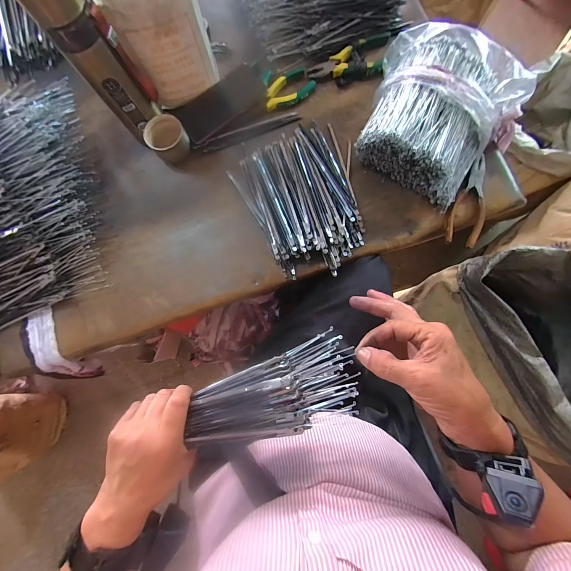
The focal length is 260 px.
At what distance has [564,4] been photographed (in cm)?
119.8

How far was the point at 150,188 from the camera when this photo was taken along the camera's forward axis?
18.55 inches

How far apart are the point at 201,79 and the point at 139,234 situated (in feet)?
0.93

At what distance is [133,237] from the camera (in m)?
0.46

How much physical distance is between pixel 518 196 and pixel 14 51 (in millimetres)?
934

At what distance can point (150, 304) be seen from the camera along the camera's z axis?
16.97 inches

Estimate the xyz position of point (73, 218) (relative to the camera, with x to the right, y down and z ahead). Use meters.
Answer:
(-0.344, -0.109, 0.427)

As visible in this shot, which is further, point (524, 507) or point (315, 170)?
point (315, 170)

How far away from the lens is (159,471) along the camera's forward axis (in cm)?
25.4

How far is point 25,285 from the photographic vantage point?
16.19 inches

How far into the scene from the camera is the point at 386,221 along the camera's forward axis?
1.385 ft

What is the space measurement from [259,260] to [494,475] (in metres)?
0.35

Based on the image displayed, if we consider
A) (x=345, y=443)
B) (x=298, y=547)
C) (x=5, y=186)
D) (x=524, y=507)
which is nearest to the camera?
(x=524, y=507)

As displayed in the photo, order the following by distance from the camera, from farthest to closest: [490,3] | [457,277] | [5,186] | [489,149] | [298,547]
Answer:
[490,3], [457,277], [489,149], [5,186], [298,547]

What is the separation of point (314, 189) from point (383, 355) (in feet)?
0.91

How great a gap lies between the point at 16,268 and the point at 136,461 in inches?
15.06

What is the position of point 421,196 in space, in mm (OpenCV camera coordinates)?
(218, -143, 423)

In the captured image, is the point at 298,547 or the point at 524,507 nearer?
the point at 524,507

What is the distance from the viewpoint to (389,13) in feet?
1.52

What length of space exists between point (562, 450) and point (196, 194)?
75.3 centimetres

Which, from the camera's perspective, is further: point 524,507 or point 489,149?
point 489,149

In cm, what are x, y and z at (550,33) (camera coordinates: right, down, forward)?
(121.8, -116.2, 121.0)

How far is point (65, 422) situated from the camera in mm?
1017
